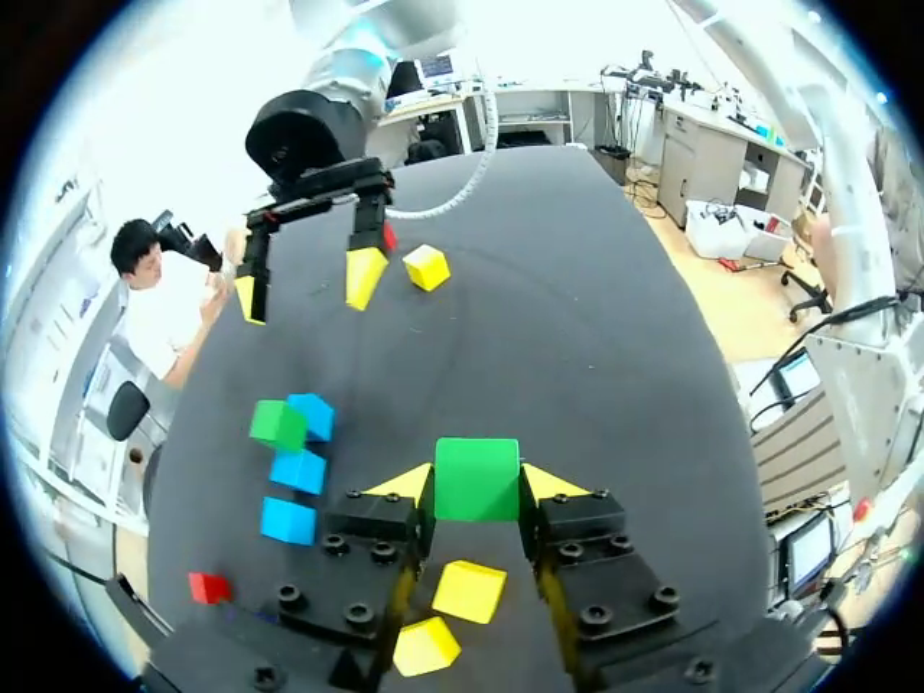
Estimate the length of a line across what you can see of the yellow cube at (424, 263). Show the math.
Actual size: about 4.4 cm
Edge pixels: (415, 250), (440, 284)
Size in the image = sqrt((440 - 415)^2 + (284 - 250)^2) = 42 px
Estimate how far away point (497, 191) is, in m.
0.415
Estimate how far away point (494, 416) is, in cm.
21.7
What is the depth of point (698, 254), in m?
1.330
